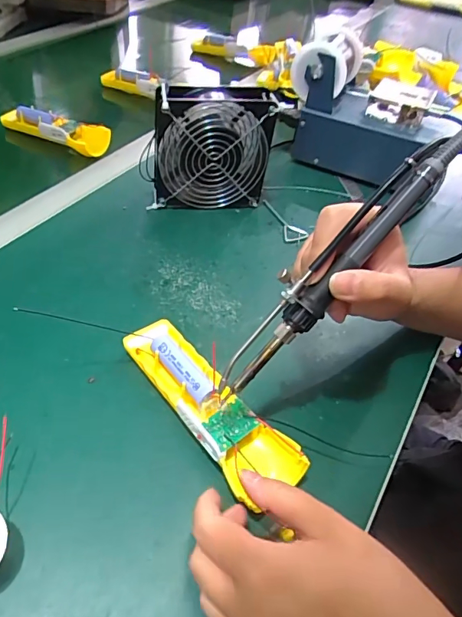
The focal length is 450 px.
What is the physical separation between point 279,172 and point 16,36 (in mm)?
632

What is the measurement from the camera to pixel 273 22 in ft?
4.230

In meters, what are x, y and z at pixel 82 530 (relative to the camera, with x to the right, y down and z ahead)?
(-0.094, 0.140, 0.272)

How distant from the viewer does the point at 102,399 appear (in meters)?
0.336

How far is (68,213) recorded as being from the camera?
1.587 ft

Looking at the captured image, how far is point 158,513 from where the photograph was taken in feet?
0.931

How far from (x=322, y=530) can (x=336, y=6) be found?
1.365 m

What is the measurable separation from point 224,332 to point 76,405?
14.0cm

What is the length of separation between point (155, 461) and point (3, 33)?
899mm

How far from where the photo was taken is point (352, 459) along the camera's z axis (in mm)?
329

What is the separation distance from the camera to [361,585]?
207mm

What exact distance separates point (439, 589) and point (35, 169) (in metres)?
1.115

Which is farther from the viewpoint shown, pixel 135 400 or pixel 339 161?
pixel 339 161

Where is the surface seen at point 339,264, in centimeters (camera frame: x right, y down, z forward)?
(6.3, -2.6, 27.4)

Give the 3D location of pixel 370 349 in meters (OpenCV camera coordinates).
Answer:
(0.120, 0.037, 0.406)

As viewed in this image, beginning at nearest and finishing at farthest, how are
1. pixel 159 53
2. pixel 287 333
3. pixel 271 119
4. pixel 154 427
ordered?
pixel 287 333
pixel 154 427
pixel 271 119
pixel 159 53

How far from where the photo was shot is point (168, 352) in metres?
0.334

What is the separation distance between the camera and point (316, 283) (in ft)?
0.900

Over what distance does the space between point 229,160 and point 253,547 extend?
37.3 cm

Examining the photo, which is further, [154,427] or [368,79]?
[368,79]

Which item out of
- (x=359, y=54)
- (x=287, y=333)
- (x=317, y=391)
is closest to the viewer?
(x=287, y=333)

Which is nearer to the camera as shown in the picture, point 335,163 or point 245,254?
point 245,254

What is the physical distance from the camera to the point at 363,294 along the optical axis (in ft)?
0.876
